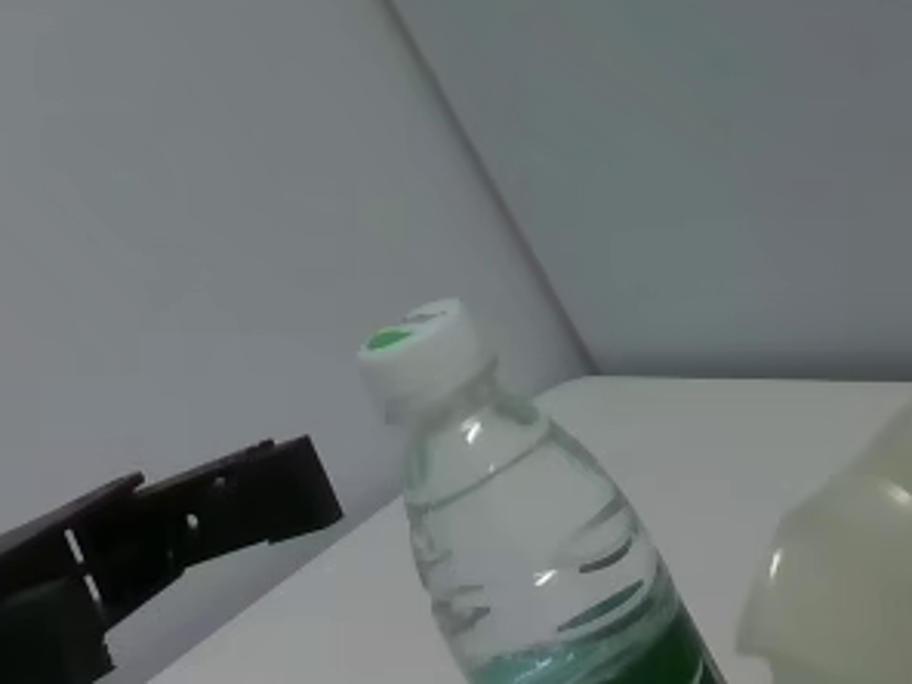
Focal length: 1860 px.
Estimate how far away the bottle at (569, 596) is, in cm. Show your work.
Real span ≈ 5.8 cm
Edges: (455, 656), (658, 551)
Apparent span = √((658 − 455)² + (656 − 551)²) = 229 px
Depth = focal length × real span ÷ apparent span = 1860 × 5.8 ÷ 229 = 47.1 cm
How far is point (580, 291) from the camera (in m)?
0.96
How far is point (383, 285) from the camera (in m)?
0.96
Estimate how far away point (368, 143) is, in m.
0.96
